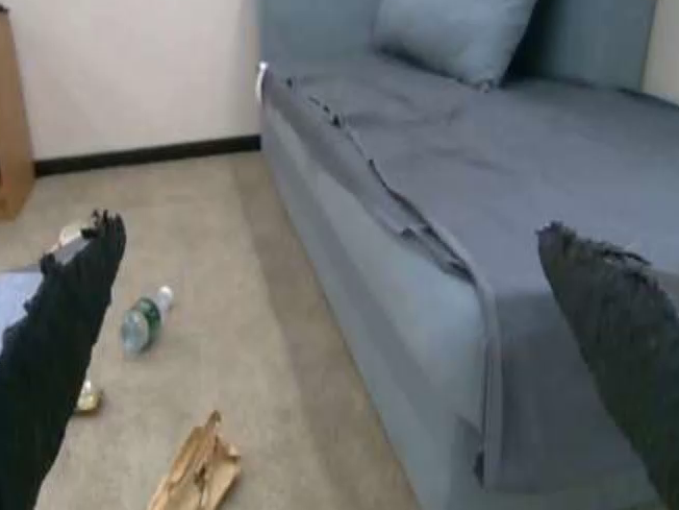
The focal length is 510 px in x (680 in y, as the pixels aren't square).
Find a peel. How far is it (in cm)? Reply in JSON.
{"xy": [193, 489], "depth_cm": 70.4}
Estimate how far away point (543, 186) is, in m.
0.727
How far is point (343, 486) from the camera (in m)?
0.758
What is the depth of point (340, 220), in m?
0.879
